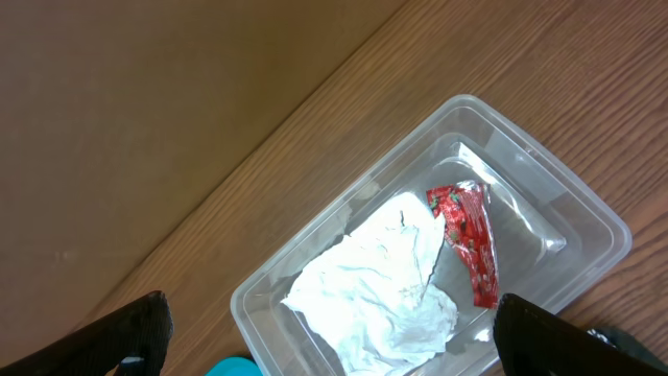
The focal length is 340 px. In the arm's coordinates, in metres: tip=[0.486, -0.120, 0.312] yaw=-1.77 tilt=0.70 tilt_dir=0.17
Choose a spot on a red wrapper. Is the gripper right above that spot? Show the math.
Red wrapper: pixel (460, 200)
Where the gripper would land: (411, 274)
Gap right in the picture ≈ 0.056 m
Gap up in the picture ≈ 0.080 m
Picture right, in the arm's axes = (cos(yaw), sin(yaw)) = (cos(-1.77), sin(-1.77)) = (-0.198, -0.980)
Picture up, in the arm's axes = (-sin(yaw), cos(yaw)) = (0.980, -0.198)
Move = gap right × picture right + gap up × picture up = 0.056 × (-0.198, -0.980) + 0.080 × (0.980, -0.198) = (0.067, -0.071) m
Goal = tip + move = (0.486, -0.120) + (0.067, -0.071) = (0.553, -0.191) m
Length of the move = √(0.067² + (-0.071)²) = 0.098 m
Lined up (within 0.02 m)? 0.098 ≥ 0.02, so no
